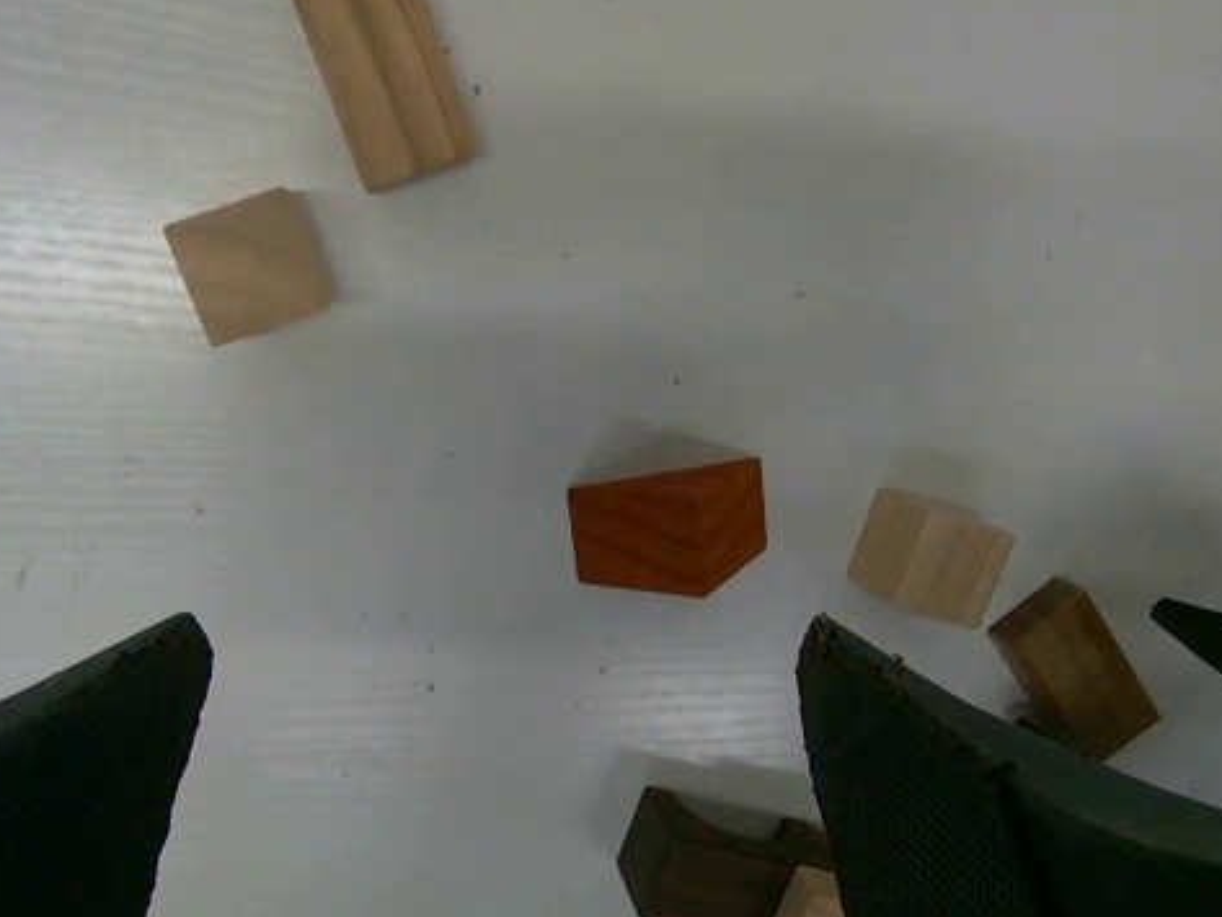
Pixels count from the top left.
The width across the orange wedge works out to 3.4cm.
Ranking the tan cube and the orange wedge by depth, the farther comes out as the orange wedge.
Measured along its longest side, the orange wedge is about 5.6cm.
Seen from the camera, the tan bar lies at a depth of 24.2cm.
